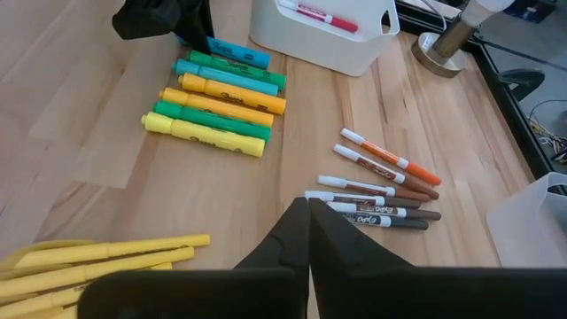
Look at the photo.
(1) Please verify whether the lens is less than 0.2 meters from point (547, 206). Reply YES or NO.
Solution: NO
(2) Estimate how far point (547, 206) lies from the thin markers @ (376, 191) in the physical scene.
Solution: About 0.229 meters.
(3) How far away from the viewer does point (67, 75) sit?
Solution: It's roughly 0.290 meters from the lens.
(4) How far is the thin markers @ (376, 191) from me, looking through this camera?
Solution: 0.314 meters, roughly.
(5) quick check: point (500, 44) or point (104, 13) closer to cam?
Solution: Pretty sure it's point (104, 13).
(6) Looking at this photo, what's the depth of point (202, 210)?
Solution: Depth: 0.257 meters.
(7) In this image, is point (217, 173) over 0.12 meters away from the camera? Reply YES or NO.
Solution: YES
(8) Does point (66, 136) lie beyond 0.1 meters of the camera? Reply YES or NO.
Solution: YES
